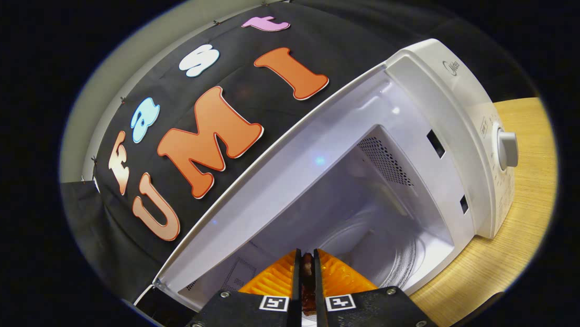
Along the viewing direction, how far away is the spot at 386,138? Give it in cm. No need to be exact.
Maybe 9 centimetres.

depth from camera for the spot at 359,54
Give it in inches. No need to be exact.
21 inches, roughly.

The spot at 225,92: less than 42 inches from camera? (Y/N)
Y

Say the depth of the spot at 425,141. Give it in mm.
The depth is 81 millimetres.

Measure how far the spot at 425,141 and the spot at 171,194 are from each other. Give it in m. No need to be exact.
The distance is about 0.76 metres.

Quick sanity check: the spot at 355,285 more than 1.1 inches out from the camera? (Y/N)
Y

